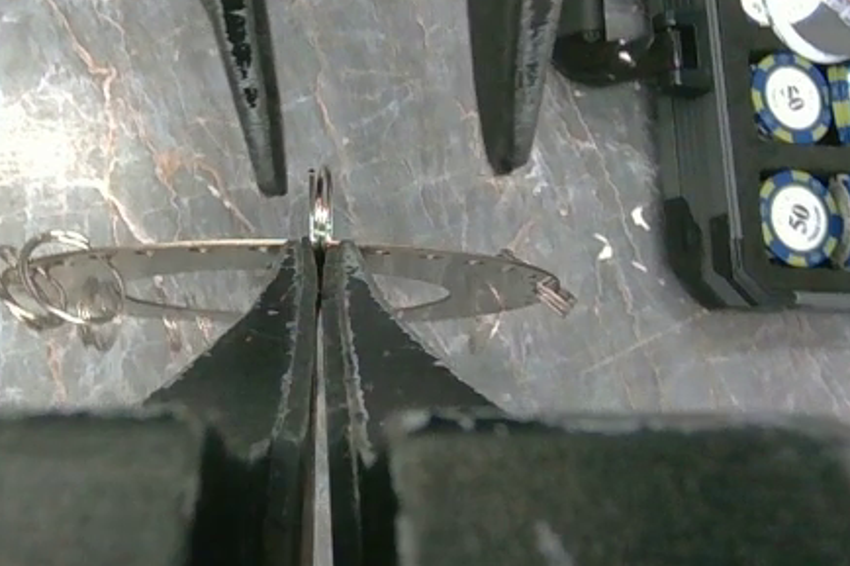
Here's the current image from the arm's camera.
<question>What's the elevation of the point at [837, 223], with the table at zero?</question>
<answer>Its height is 2.1 inches.</answer>
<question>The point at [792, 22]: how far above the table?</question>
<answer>It's 2.3 inches up.</answer>
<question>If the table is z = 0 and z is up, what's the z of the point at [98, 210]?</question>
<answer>It's 0.0 inches up.</answer>
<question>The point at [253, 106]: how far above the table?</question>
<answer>It's 8.5 inches up.</answer>
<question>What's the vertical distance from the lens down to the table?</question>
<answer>The camera is at 13.6 inches.</answer>
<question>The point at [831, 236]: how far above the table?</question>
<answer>Its height is 2.1 inches.</answer>
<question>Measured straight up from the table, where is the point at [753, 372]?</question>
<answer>Its height is 0.0 inches.</answer>
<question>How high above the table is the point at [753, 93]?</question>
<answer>Its height is 2.2 inches.</answer>
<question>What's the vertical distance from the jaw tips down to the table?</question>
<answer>The drop is 7.8 inches.</answer>
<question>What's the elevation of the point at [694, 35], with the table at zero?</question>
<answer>Its height is 2.2 inches.</answer>
